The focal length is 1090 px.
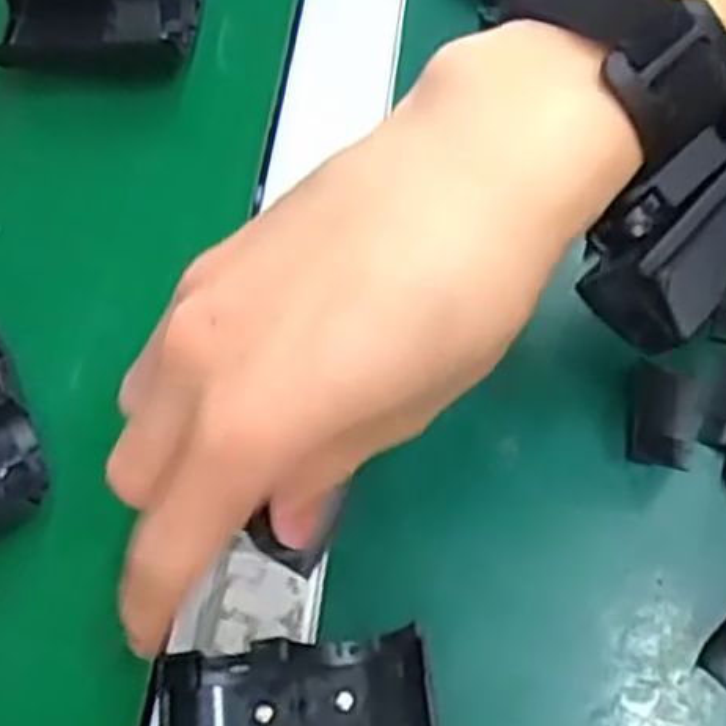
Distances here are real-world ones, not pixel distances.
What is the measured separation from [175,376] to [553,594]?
125 millimetres

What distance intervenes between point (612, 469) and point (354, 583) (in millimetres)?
82

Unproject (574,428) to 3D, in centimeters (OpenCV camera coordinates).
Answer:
(6.4, 2.0, 33.0)

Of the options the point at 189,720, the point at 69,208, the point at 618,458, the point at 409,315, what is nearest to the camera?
the point at 409,315

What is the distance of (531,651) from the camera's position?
30.4 cm

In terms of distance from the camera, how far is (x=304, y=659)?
0.964ft

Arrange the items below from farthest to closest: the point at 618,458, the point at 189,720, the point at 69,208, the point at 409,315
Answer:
the point at 69,208
the point at 618,458
the point at 189,720
the point at 409,315

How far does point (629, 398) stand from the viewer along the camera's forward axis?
334 mm

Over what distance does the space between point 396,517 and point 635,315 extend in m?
0.094

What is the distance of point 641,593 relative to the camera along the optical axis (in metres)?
0.307

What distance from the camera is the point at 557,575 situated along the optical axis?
31.2cm

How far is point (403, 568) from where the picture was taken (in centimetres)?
31.9

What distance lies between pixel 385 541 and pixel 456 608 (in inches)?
1.13

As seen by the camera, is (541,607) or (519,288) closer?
(519,288)

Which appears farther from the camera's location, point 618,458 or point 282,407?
point 618,458

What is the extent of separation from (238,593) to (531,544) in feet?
0.280

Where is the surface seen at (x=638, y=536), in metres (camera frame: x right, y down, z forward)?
(0.079, 0.049, 0.314)

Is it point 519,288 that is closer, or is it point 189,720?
point 519,288

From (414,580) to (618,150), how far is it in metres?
0.138

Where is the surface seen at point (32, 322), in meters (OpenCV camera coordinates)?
(-0.219, -0.027, 0.735)

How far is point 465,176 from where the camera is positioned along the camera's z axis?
24.8 centimetres

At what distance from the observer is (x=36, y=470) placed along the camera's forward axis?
34.4 cm

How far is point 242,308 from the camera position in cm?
25.2
